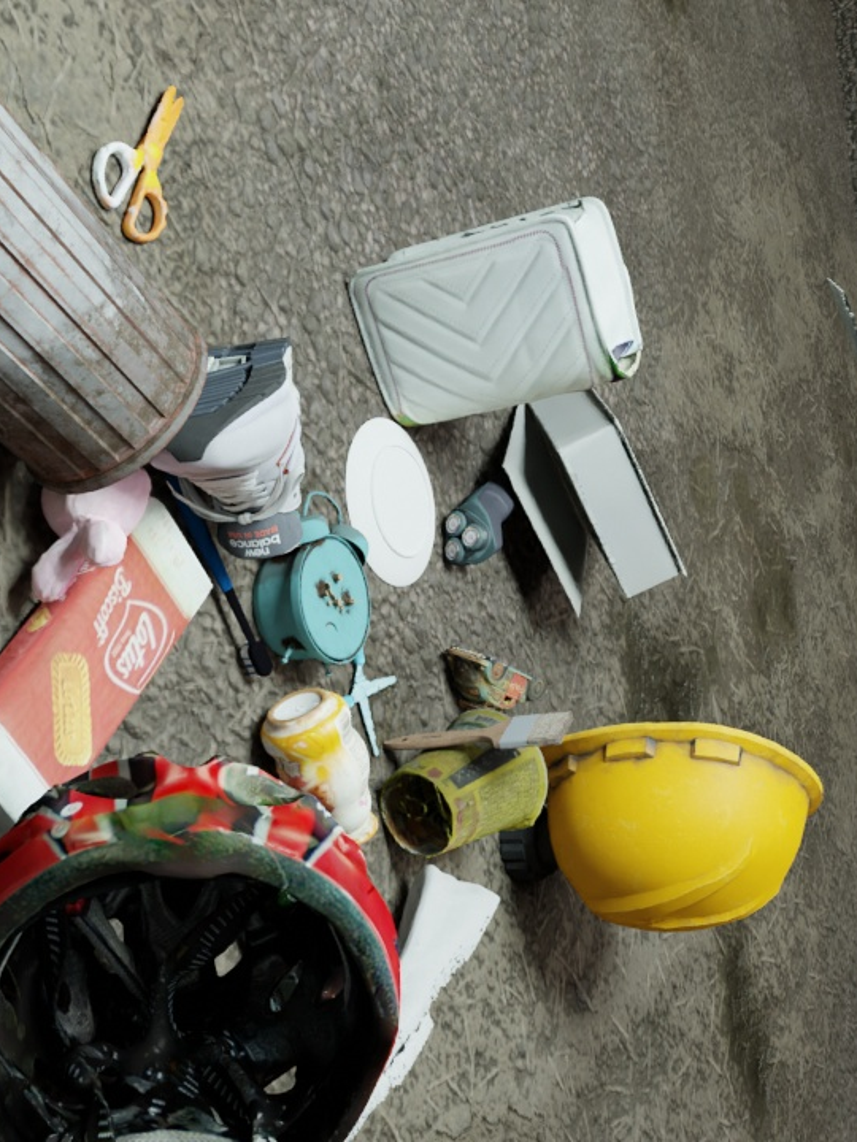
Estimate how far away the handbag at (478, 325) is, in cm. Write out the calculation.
Edges: (367, 357), (631, 283)
Real span parallel to the image plane: about 21.3 cm
Span in the image = sqrt((631 - 367)^2 + (357 - 283)^2) = 274 px
Focal length: about 1460 px
Depth = focal length * real span / span in the image = 1460 * 21.3 / 274 = 113.5 cm
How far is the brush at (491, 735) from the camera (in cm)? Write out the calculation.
Edges: (384, 743), (570, 727)
Real span parallel to the image plane: about 13.7 cm
Span in the image = sqrt((570 - 384)^2 + (743 - 727)^2) = 187 px
Depth = focal length * real span / span in the image = 1460 * 13.7 / 187 = 107.0 cm
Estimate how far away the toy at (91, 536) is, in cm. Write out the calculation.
Edges: (48, 488), (48, 603)
Real span parallel to the image plane: about 6.4 cm
Span in the image = 603 - 488 = 115 px
Depth = focal length * real span / span in the image = 1460 * 6.4 / 115 = 81.3 cm
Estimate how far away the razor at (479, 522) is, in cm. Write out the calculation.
Edges: (444, 559), (512, 496)
Real span parallel to the image plane: about 8.0 cm
Span in the image = sqrt((512 - 444)^2 + (559 - 496)^2) = 93 px
Depth = focal length * real span / span in the image = 1460 * 8.0 / 93 = 125.6 cm
